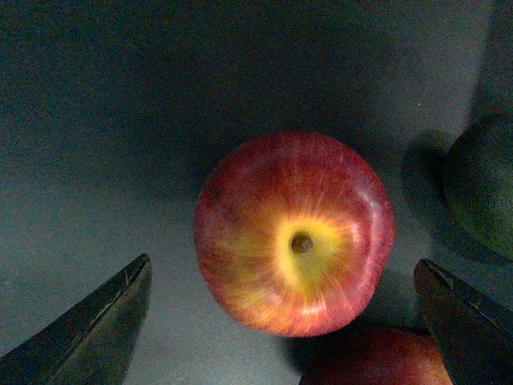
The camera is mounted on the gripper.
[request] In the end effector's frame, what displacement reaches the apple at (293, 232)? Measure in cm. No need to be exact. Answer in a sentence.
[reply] In gripper coordinates, the offset from the fingertips to the apple at (293, 232) is 0 centimetres right, 1 centimetre up and 1 centimetre forward.
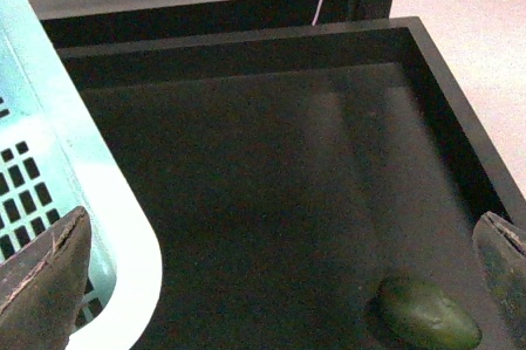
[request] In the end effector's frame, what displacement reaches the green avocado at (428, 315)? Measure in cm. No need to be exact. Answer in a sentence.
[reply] In gripper coordinates, the offset from the fingertips to the green avocado at (428, 315) is 16 centimetres right, 30 centimetres down and 21 centimetres forward.
